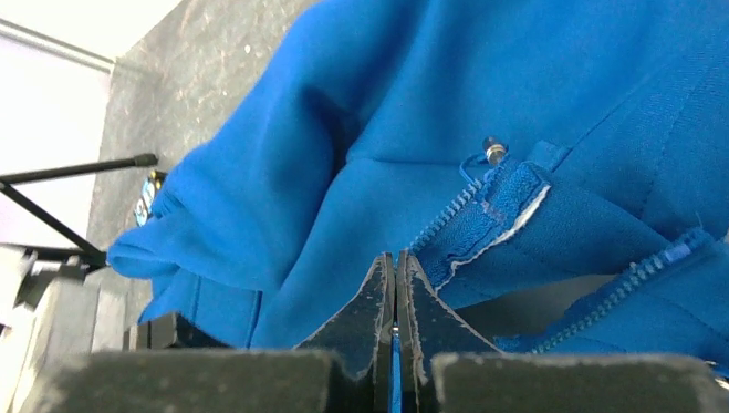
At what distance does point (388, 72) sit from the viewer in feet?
0.933

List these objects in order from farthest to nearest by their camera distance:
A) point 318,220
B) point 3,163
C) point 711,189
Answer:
point 3,163, point 318,220, point 711,189

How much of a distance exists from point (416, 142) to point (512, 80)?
0.197 ft

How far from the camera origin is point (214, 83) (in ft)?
1.824

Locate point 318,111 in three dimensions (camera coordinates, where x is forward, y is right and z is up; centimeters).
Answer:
(29.1, -2.7, 5.7)

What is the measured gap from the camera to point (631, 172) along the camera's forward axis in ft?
0.567

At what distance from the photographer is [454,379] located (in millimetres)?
33

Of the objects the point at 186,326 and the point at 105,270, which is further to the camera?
the point at 105,270

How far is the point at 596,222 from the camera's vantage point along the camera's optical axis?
15.7 centimetres

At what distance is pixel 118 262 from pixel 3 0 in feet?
1.884

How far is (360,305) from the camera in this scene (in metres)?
0.102

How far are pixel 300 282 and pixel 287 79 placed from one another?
124 mm

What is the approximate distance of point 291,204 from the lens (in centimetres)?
30.2

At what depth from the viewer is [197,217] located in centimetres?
38.6

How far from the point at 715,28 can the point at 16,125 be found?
3.098 ft

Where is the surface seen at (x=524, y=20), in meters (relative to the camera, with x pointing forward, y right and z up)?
(0.242, 0.083, 0.096)

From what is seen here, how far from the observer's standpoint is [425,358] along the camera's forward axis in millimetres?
71

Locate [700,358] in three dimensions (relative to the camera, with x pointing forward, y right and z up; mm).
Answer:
(156, 117, -53)

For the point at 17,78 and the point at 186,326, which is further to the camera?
the point at 17,78

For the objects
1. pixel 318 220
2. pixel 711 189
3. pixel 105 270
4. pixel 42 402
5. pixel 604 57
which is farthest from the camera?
pixel 105 270

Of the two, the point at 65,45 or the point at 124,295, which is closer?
the point at 124,295

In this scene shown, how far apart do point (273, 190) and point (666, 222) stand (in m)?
0.214

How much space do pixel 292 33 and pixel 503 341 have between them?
21.7 centimetres
